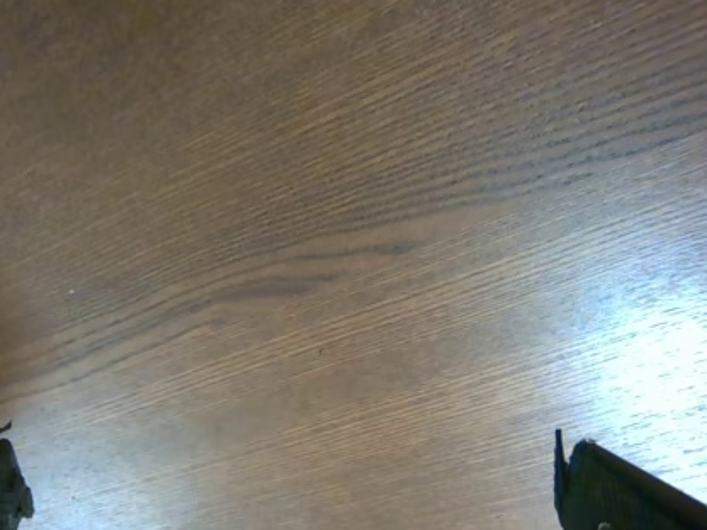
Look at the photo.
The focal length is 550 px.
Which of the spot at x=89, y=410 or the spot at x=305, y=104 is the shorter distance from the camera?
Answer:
Closer: the spot at x=305, y=104
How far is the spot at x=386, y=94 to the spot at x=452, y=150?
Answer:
roughly 3.6 cm
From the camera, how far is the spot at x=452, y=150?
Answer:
It's 23.4 cm away.
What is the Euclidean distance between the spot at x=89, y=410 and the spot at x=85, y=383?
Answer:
Roughly 1.7 cm in a straight line.
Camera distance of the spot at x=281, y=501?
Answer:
Roughly 30.0 cm.
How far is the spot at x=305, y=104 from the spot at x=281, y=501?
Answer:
Just about 21.1 cm.
